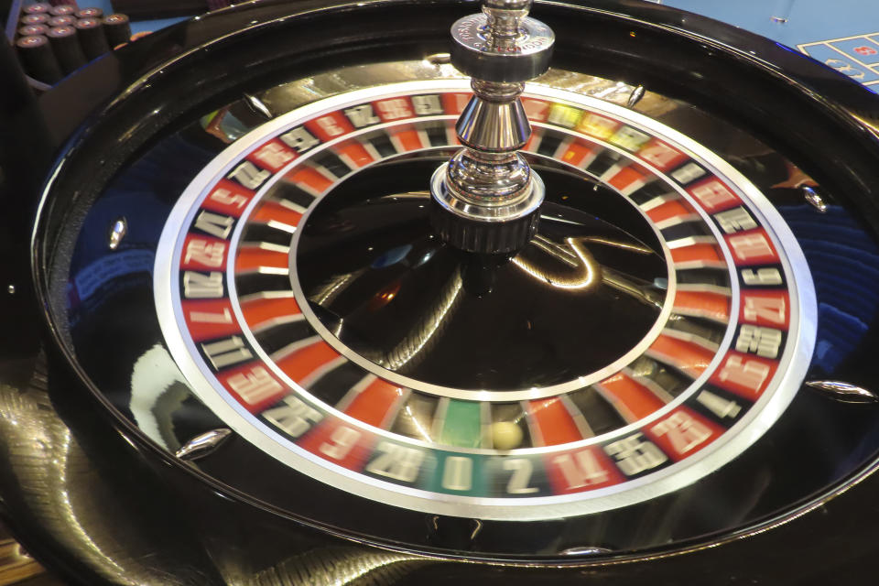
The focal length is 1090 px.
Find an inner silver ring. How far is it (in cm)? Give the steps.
Location: (479, 393)
Opposite edges: (298, 302), (655, 338)
Size in the image = √((655 − 298)² + (338 − 302)²) = 359 px
Actual size ≈ 29.0 cm
Depth = focal length × actual size ÷ size in the image = 1090 × 29.0 ÷ 359 = 88.1 cm
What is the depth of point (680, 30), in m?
1.175
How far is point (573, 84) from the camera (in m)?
1.227
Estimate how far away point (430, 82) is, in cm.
124.2
